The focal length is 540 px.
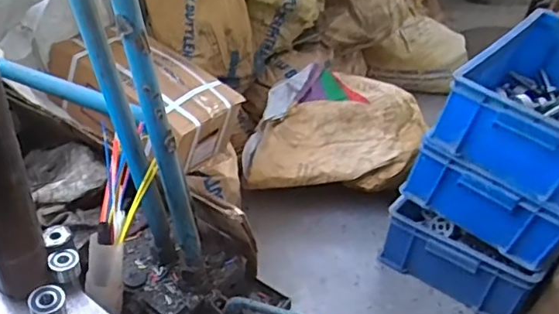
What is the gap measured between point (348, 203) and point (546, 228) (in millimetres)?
471

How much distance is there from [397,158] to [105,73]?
928 millimetres

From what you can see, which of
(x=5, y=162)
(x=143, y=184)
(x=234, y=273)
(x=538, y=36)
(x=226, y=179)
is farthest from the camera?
(x=538, y=36)

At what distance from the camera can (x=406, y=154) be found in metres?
1.394

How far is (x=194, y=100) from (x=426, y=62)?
0.982 meters

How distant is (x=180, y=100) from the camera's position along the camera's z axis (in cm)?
111.1

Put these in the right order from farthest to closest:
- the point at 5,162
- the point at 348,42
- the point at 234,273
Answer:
the point at 348,42 > the point at 234,273 > the point at 5,162

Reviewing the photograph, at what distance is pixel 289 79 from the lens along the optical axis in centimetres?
155.3

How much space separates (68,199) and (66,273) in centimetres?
21.6

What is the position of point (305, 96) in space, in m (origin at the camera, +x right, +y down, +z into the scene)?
(0.059, -0.160, 1.532)

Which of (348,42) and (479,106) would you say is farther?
(348,42)

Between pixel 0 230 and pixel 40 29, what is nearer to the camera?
pixel 0 230

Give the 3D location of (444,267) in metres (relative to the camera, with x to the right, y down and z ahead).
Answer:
(0.334, 0.236, 1.216)

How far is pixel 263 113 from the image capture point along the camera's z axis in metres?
1.506

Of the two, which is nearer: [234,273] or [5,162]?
[5,162]

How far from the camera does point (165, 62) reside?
1.186 m

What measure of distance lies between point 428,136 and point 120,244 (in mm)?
687

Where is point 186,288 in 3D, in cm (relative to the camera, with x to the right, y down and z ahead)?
(-12.5, 17.7, 70.8)

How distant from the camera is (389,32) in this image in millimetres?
1691

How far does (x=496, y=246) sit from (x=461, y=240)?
68 millimetres

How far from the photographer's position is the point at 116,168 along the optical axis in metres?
0.675

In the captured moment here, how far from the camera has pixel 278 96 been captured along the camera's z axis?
1523 millimetres

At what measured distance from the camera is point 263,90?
154.8 centimetres
